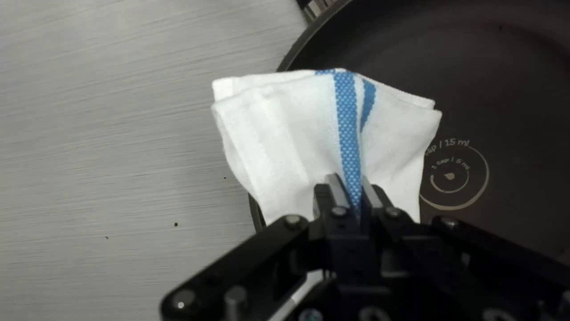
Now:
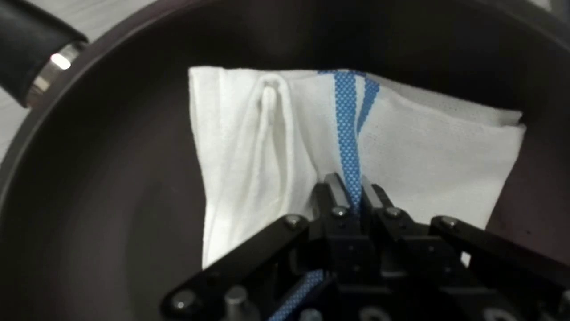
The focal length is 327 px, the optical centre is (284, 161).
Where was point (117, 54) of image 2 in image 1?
out of view
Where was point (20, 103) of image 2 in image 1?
[299, 3]
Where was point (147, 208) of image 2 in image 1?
hidden
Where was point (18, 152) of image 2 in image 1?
[304, 36]
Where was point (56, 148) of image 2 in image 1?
[318, 38]
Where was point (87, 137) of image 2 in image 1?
[333, 35]
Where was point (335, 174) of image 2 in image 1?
moved
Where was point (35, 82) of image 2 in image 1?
out of view
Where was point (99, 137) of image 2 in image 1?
[338, 36]
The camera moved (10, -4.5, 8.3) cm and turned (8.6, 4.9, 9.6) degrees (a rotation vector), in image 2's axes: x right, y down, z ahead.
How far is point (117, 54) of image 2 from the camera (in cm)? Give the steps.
Same point in image 1: out of view, so can't triangulate
Estimated depth ≈ 14.0 cm
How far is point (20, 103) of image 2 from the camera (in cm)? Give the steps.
Same point in image 1: (299, 3)
Lens distortion: small
With the camera's turn undone = (299, 3) rotated by (-8.6, -4.9, -9.6) degrees = (250, 61)
Disparity in x = 250 − 20 = 230 px
Pixels from centre = 250 − 284 = -34 px
Depth = (focal length × move right − pixels from centre × move ahead) ÷ disparity = (327 × 10 − (-34) × 8.3) ÷ 230 = (3270 − (-282.2)) ÷ 230 = 3552.2 ÷ 230 = 15.4 cm
